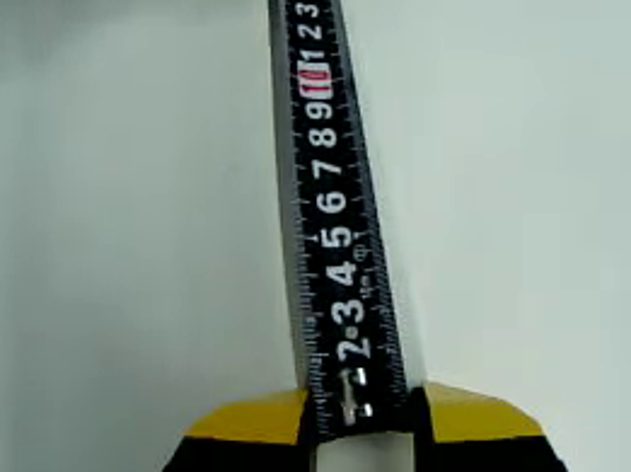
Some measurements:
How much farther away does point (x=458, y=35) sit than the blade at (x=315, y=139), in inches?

0.9 inches

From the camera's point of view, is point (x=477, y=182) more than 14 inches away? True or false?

false

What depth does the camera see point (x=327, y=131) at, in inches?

5.6 inches

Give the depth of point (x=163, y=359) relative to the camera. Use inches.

5.6 inches

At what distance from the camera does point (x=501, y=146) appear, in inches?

6.0 inches

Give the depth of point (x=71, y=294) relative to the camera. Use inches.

5.8 inches

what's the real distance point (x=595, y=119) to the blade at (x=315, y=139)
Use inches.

3.7 inches

